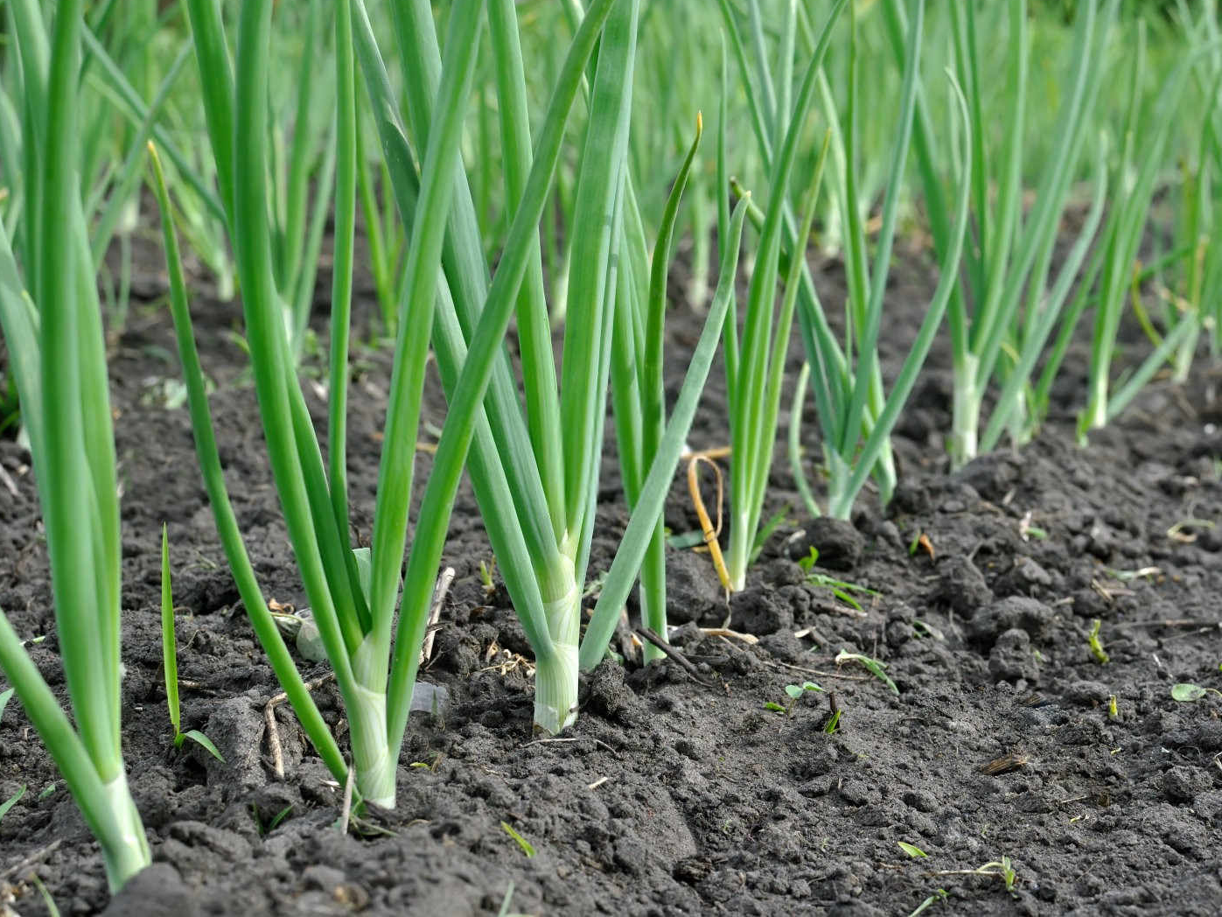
The small weed sprout at [172, 667] appears at a camera distance of 0.750 metres.
In this image, the depth of the onion plant at [1133, 222] is roughly 1.194 metres.
distance from the onion plant at [1133, 222] to the small weed sprout at [172, 667] is roughly 0.704 metres
Measured in 3D, the distance from pixel [997, 666] to pixel [101, 625] is 0.470 metres.
The nearer to the camera, of pixel [1211, 482] and pixel [101, 625], is pixel [101, 625].
Pixel [913, 549] appears at a camera distance of 1.049 metres.
Pixel [913, 549] and pixel [1211, 482] sit about 0.301 metres from each other.
